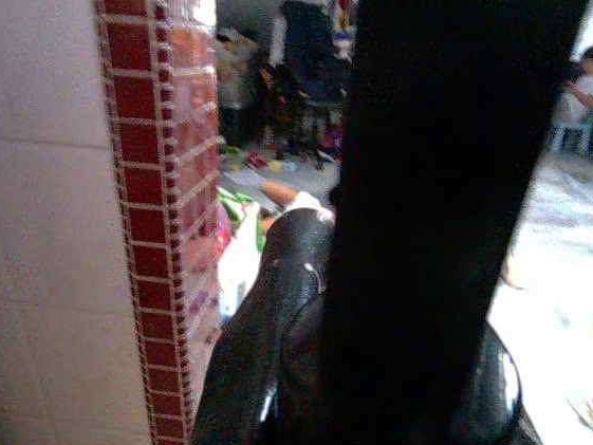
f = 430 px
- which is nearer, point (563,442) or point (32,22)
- point (32,22)
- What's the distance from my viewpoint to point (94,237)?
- around 53.8 centimetres
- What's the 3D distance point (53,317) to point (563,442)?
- around 110.6 centimetres
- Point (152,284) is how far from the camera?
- around 55.0 centimetres
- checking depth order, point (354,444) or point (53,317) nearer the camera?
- point (354,444)
